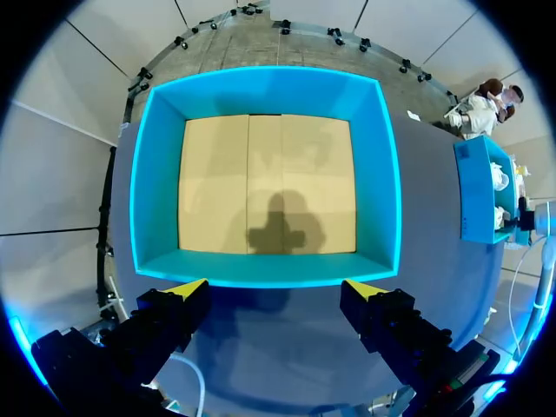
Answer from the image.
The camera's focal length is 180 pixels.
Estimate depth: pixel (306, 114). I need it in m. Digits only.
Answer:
0.333
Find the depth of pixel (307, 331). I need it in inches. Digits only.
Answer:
13.5
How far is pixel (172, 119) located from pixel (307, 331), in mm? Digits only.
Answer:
523
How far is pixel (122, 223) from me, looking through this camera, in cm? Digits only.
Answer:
33.9
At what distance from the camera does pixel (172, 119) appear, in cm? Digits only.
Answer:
28.3
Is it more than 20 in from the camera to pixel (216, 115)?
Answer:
No
